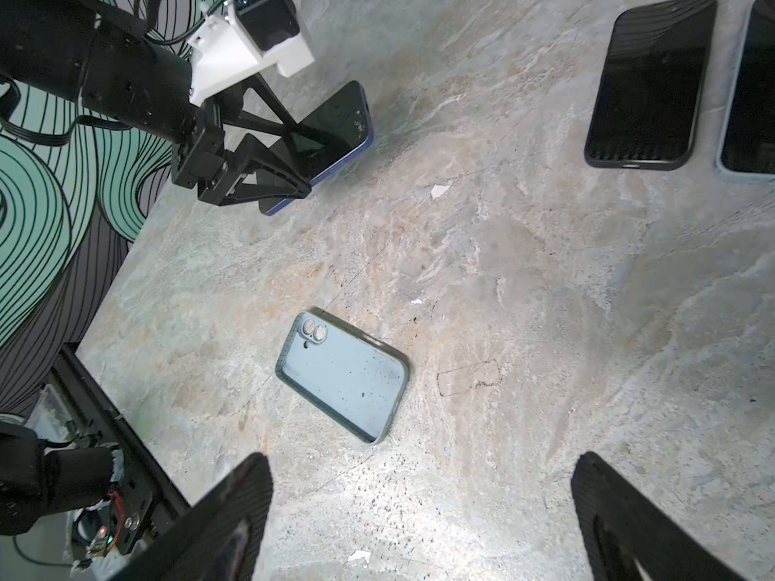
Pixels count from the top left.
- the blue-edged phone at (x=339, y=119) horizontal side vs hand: left
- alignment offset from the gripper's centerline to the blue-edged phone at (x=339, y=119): left 7.0 cm and up 7.7 cm
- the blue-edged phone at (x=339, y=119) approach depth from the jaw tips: 27.4 cm
